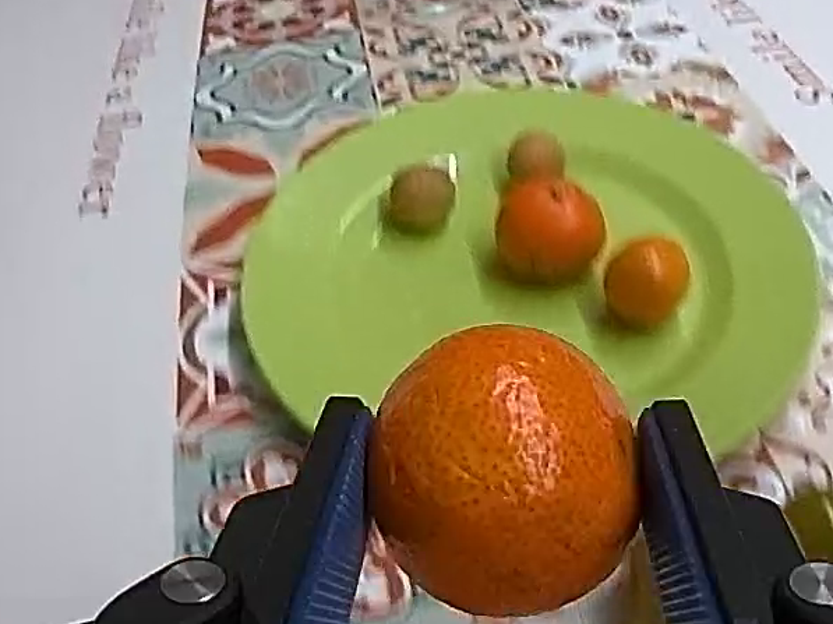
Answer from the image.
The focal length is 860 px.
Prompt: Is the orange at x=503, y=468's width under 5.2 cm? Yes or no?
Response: yes

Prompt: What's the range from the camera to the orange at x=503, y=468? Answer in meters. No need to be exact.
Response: 0.10 m

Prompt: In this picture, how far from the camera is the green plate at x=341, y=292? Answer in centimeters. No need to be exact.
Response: 32 cm

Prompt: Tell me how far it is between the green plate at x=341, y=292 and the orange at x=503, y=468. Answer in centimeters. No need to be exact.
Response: 23 cm

